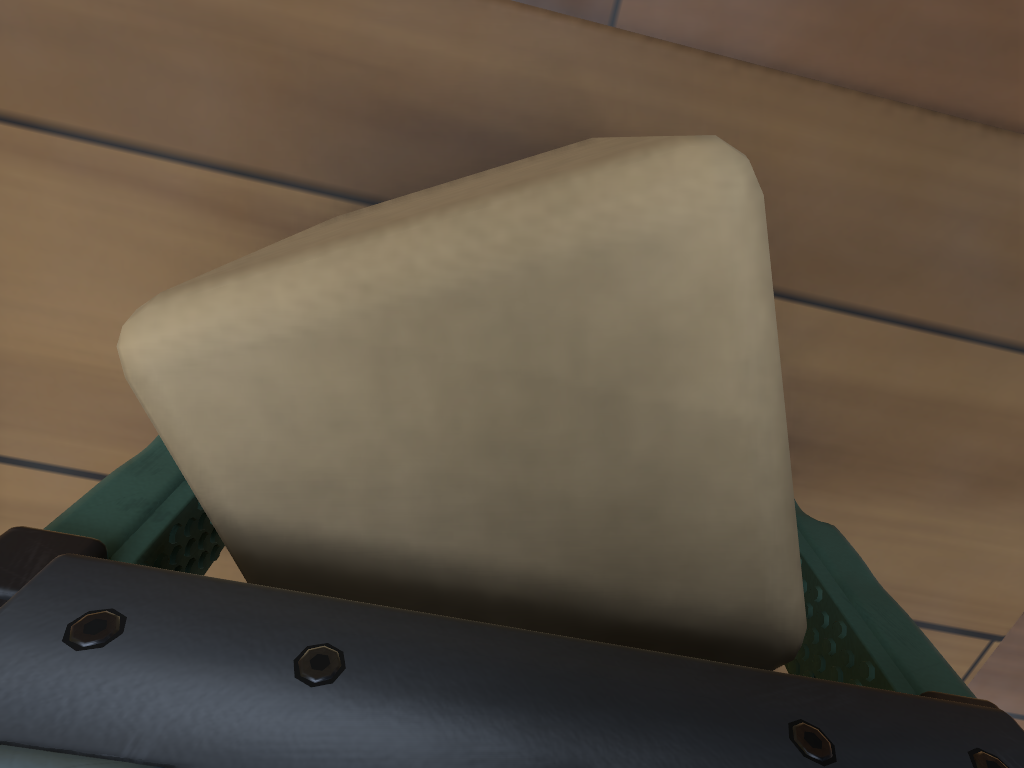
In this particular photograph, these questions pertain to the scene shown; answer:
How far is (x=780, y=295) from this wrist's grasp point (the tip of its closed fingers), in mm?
80

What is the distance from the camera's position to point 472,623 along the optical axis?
63mm

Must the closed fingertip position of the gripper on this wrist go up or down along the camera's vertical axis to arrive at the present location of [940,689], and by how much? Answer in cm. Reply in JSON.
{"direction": "down", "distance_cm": 3.2}

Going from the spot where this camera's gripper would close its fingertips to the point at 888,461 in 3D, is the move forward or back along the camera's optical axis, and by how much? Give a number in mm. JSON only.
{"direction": "forward", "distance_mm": 21}

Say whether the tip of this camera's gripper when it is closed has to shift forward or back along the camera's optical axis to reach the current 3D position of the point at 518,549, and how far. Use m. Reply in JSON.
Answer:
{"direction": "back", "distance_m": 0.078}

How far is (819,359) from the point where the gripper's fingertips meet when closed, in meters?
0.088

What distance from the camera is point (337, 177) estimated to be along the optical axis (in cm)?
14.1

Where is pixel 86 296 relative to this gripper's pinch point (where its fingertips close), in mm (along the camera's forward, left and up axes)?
(1, 117, 38)

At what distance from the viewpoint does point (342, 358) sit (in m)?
0.064

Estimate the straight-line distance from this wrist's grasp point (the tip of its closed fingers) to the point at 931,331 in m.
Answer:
0.118

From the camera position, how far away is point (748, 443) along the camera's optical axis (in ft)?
0.224

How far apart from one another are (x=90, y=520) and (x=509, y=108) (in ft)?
0.383

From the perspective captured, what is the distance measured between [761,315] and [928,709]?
50mm

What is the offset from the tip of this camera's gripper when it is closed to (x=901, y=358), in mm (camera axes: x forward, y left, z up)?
(7, -108, 22)

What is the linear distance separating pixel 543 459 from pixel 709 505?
0.073 feet

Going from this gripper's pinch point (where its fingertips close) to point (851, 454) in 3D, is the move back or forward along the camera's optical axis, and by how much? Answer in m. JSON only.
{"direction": "forward", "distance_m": 0.020}

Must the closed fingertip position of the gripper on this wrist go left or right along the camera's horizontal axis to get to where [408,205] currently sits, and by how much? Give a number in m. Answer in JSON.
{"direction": "left", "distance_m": 0.018}

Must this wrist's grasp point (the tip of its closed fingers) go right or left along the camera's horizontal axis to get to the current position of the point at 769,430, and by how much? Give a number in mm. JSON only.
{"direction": "right", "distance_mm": 29}

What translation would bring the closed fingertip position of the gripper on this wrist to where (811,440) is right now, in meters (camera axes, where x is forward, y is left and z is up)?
(0.018, -0.088, -0.002)

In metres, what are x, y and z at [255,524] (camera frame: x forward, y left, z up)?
(0.073, 0.033, -0.018)
